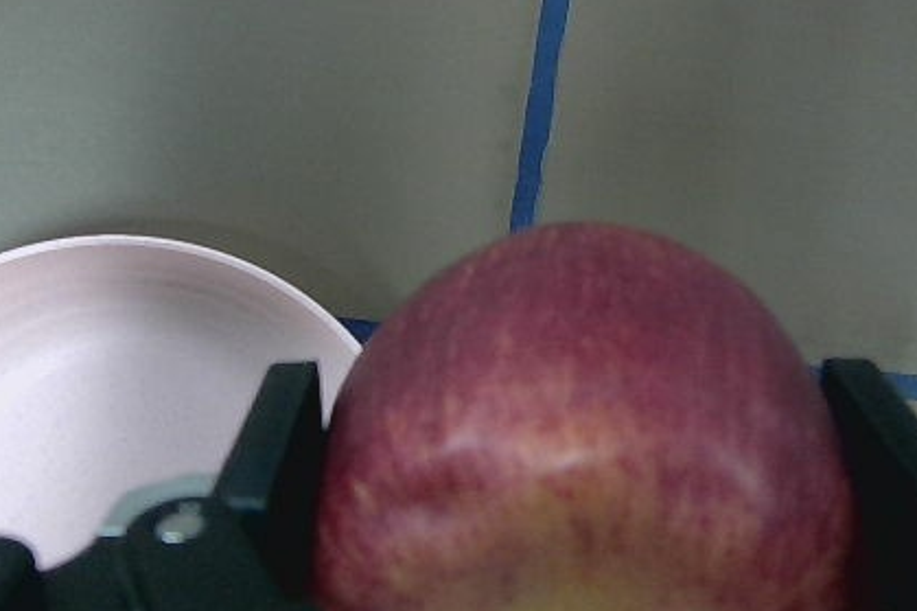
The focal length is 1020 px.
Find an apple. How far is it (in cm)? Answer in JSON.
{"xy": [587, 491], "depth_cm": 11.4}
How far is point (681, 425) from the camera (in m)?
0.118
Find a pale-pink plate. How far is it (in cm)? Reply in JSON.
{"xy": [66, 373], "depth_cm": 34.2}
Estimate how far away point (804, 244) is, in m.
0.389
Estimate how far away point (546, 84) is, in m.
0.368
